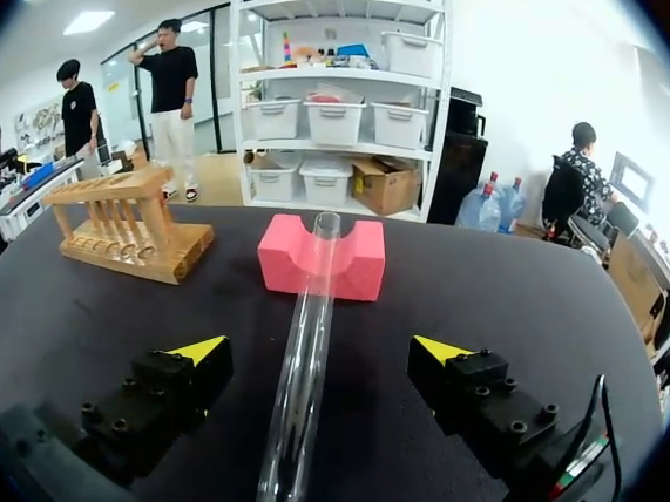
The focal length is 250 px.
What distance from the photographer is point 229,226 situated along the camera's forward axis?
234mm

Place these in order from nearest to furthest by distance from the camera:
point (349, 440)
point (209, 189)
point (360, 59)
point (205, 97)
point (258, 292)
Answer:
point (349, 440) < point (258, 292) < point (360, 59) < point (209, 189) < point (205, 97)

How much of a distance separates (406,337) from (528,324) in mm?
112

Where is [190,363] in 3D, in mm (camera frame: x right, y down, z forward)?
(-53, 41, 73)

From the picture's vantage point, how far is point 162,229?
155mm

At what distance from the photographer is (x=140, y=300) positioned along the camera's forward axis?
147 mm

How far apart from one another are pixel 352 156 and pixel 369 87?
537 millimetres

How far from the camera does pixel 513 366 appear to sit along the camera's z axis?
12.1 centimetres

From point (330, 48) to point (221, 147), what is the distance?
2.47 m

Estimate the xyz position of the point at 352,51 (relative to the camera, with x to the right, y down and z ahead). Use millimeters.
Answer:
(120, -1230, 1153)

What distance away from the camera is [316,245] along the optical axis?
166mm

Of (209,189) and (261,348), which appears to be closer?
(261,348)

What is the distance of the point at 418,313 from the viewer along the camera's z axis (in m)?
0.16

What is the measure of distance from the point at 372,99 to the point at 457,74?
664 millimetres

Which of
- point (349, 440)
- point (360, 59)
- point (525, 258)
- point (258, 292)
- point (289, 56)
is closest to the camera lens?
point (349, 440)

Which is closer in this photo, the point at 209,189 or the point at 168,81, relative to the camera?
the point at 168,81

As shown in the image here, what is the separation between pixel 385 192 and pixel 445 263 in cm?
120.7

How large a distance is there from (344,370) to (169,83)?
214.2 cm

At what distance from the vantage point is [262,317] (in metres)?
0.15

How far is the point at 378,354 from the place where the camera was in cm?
13.4

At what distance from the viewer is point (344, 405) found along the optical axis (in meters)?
0.11

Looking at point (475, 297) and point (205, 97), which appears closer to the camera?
point (475, 297)

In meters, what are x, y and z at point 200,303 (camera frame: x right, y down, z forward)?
(-0.095, 0.037, 0.155)
